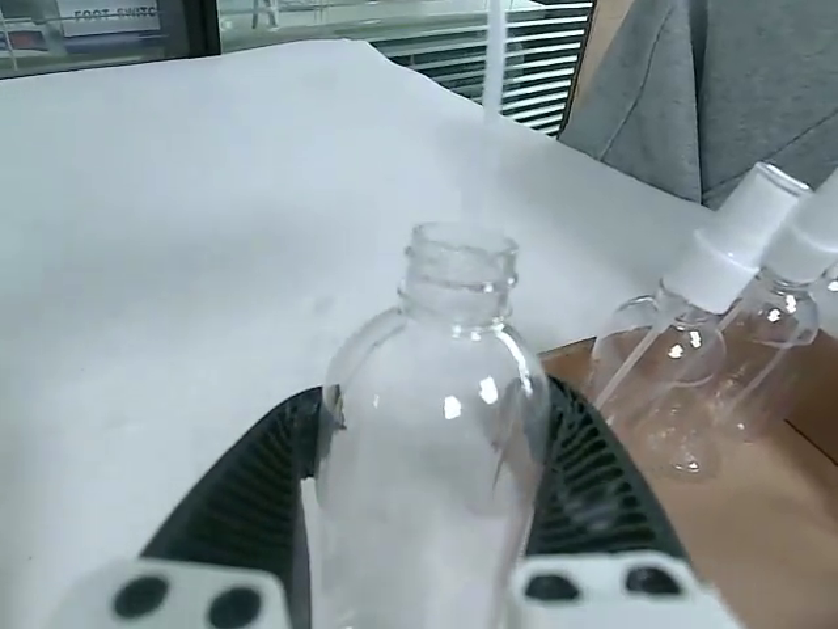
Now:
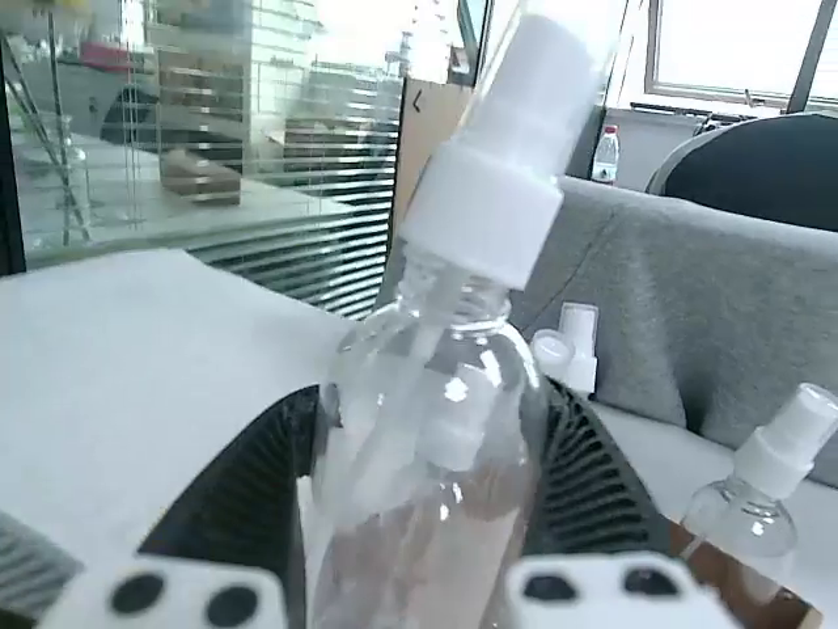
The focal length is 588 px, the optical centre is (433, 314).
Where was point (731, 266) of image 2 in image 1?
out of view
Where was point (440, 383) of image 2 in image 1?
moved
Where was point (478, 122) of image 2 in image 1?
moved
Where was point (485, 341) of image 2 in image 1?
moved
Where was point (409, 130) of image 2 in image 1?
out of view
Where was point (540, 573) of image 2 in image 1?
on the gripper
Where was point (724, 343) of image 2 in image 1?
out of view
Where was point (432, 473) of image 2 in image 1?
moved
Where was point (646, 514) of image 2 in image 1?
on the gripper
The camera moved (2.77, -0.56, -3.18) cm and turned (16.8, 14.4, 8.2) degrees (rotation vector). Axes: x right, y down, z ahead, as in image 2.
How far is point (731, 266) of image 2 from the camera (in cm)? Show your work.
In image 1: out of view, so can't triangulate
Estimated depth ≈ 42.6 cm
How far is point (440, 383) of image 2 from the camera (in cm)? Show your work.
In image 1: it moved, so can't triangulate
Estimated depth ≈ 10.3 cm
